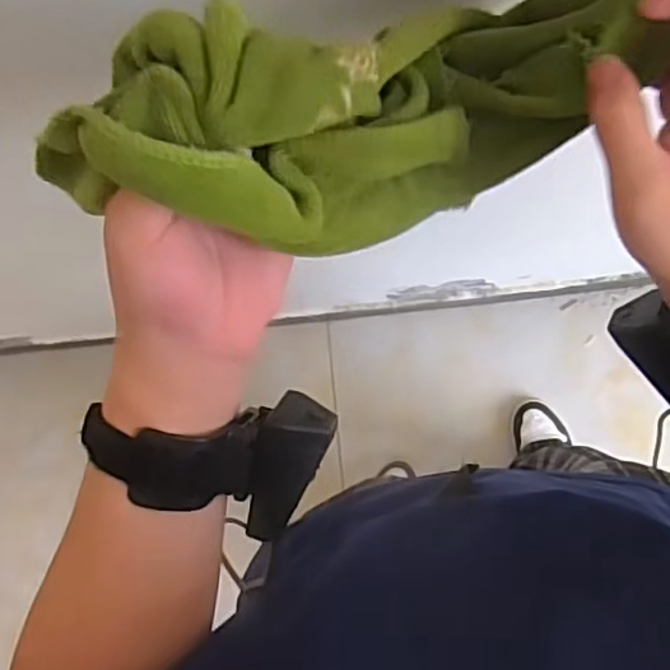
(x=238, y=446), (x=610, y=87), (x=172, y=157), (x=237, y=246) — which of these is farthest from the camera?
(x=238, y=446)

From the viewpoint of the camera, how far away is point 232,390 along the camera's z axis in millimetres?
346

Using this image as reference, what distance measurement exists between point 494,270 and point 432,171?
93.0 centimetres

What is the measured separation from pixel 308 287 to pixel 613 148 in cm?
106.0

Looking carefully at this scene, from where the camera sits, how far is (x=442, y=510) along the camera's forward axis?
383 millimetres

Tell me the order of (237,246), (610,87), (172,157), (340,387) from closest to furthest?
(172,157), (610,87), (237,246), (340,387)

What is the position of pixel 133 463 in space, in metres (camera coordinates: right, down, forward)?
(-0.087, 0.056, 0.331)

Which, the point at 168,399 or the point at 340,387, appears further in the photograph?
the point at 340,387

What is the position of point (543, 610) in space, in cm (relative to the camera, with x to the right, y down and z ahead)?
(9.4, 12.5, 32.0)

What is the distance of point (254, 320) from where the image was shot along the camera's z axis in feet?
1.066

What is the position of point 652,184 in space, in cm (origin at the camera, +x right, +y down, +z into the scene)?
(12.2, -5.8, 27.3)

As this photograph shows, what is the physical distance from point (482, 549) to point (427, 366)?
101.0 cm

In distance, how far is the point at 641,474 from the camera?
1.946ft

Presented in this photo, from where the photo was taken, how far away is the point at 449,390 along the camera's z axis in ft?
4.463

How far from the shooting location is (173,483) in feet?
1.085

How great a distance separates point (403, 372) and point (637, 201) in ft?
3.578

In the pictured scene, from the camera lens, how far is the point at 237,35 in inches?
10.47

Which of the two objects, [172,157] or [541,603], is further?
[541,603]

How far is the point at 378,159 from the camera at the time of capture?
314mm

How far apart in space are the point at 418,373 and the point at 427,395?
0.044m

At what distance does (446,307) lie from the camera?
1.337 metres

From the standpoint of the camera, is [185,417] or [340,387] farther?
[340,387]

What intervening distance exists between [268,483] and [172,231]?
0.136 m
